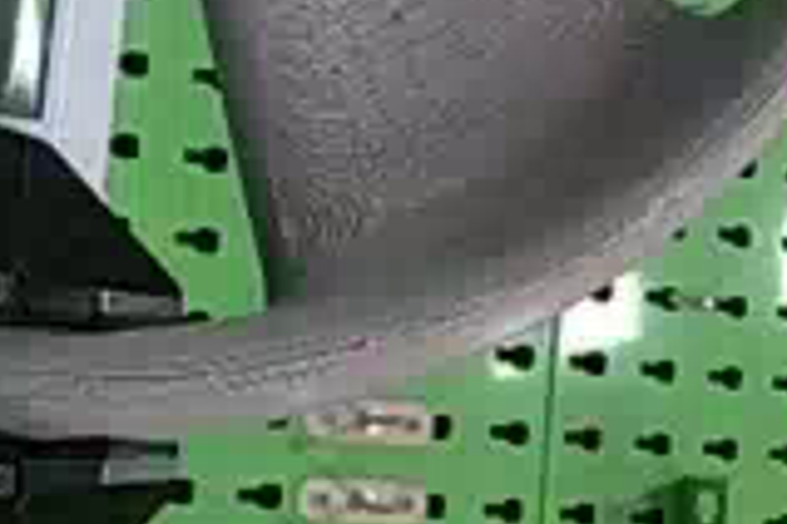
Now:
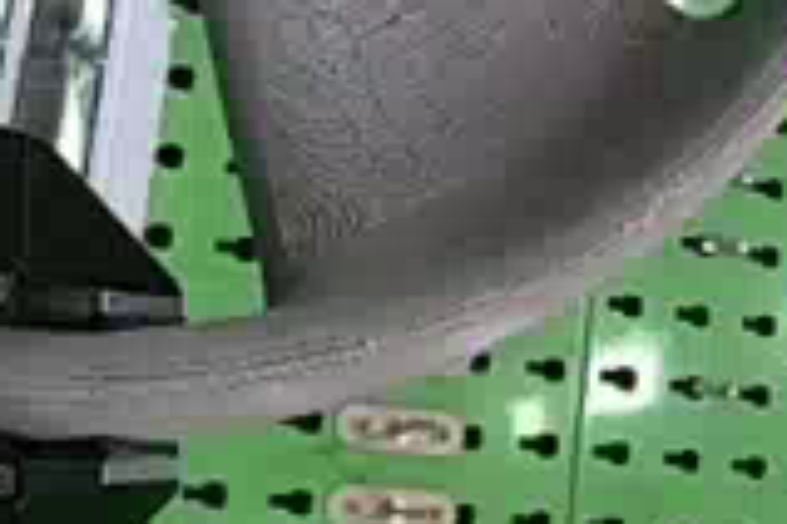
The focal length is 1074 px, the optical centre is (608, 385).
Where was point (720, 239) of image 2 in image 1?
hidden
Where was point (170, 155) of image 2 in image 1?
[134, 62]
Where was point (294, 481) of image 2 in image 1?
hidden
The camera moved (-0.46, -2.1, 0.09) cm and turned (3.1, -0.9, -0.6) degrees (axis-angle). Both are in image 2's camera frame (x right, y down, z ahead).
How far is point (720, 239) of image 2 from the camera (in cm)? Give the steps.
In image 1: hidden, so can't triangulate
Depth ≈ 75.0 cm
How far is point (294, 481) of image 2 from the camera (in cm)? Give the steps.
In image 1: hidden, so can't triangulate
Depth ≈ 64.6 cm
